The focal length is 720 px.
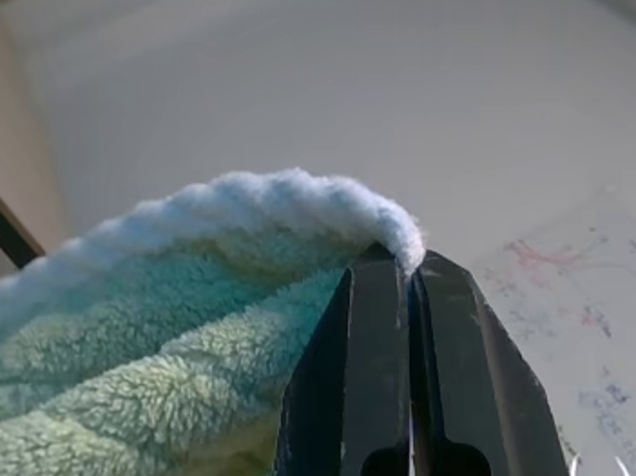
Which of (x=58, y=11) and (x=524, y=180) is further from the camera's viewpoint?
(x=58, y=11)

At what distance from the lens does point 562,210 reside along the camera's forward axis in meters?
1.691

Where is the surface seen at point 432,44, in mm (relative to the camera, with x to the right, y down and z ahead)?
(358, -600, 2199)

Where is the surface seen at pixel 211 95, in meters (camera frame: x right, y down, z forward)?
(-0.336, -0.452, 2.262)

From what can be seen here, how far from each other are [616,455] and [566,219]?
0.569 m

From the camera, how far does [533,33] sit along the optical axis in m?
2.132

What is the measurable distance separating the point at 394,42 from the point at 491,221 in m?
0.806

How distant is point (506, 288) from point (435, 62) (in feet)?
2.789

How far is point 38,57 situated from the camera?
2462 millimetres

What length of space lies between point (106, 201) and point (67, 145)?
1.054 feet

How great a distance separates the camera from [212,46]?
2423 millimetres

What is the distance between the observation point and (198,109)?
223.0 centimetres

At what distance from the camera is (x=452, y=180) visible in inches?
71.96

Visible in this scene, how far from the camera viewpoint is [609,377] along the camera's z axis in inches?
55.20

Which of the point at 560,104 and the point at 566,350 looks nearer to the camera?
the point at 566,350

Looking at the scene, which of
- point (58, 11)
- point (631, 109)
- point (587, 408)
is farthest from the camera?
point (58, 11)

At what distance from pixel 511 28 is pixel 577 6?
0.721ft

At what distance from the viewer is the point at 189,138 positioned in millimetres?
2158

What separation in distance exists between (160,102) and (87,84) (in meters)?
0.329

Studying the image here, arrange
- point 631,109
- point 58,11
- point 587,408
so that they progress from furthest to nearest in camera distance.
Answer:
point 58,11 → point 631,109 → point 587,408

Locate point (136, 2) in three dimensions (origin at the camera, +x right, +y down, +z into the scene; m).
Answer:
(-0.642, -0.836, 2.519)

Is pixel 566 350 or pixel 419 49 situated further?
pixel 419 49

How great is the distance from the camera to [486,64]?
6.856 feet
